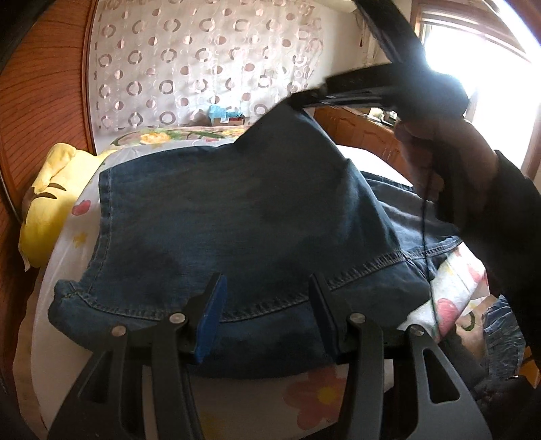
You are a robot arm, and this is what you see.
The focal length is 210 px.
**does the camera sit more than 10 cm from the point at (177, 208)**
Yes.

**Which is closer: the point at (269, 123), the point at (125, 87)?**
The point at (269, 123).

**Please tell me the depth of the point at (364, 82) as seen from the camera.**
10.9 cm.

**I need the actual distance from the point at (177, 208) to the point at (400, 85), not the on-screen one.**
21.2 cm.

